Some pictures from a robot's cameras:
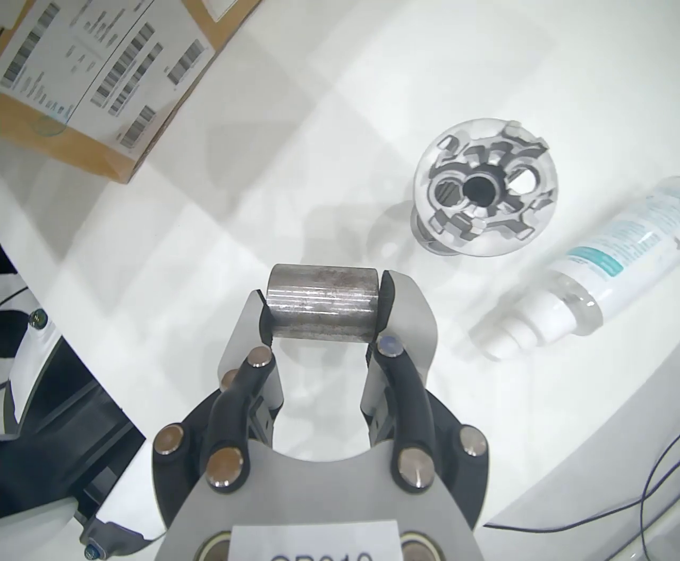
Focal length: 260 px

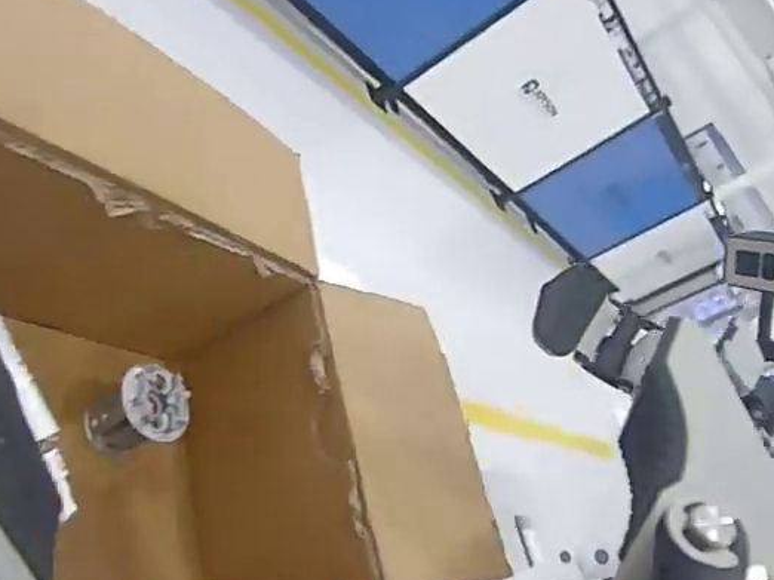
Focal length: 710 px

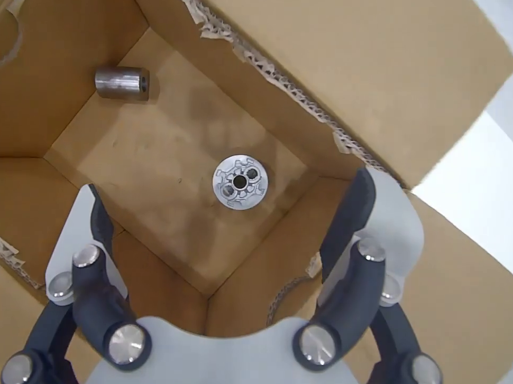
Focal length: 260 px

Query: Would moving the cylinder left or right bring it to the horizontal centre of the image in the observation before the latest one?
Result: right
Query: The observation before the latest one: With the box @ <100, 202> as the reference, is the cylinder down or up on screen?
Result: down
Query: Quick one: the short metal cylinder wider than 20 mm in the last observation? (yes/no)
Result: yes
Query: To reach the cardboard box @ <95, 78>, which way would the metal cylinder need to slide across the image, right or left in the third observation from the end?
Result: left
